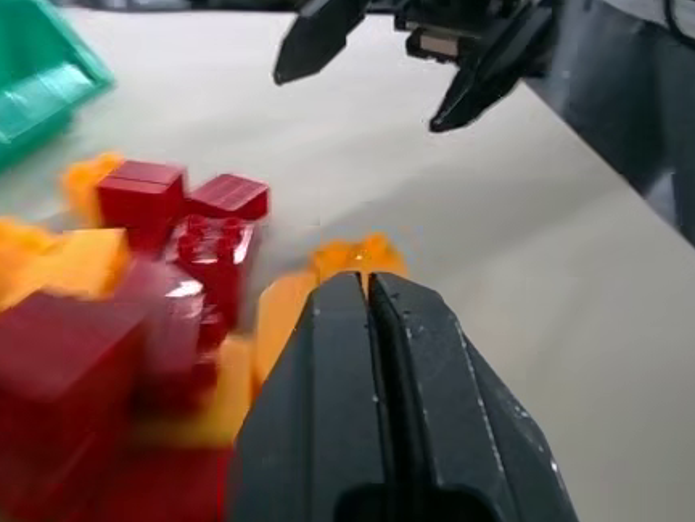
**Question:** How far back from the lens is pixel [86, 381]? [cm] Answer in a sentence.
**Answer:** Looking through the camera, pixel [86, 381] is about 13.6 centimetres away.

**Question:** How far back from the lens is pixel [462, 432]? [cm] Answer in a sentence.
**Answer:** From where the picture was taken, pixel [462, 432] is about 6.3 centimetres away.

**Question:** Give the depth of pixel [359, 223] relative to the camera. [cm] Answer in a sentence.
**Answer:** In this image, the depth of pixel [359, 223] is roughly 31.4 centimetres.

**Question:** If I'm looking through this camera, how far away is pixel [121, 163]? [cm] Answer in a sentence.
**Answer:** Relative to the camera, pixel [121, 163] sits at a depth of 28.1 centimetres.

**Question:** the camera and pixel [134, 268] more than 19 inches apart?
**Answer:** No.

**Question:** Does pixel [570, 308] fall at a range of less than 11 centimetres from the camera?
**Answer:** No.

